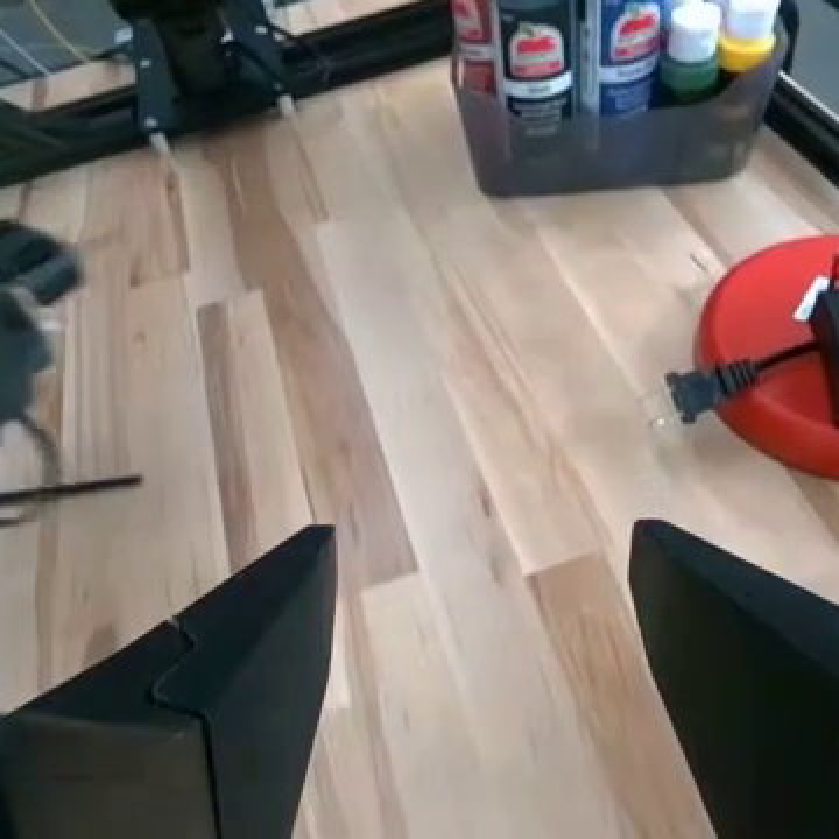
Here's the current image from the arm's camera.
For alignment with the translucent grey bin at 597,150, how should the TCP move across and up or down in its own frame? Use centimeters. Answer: Right by 9.7 cm; up by 4.7 cm
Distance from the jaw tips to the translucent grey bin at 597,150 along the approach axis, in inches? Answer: About 16.0 in
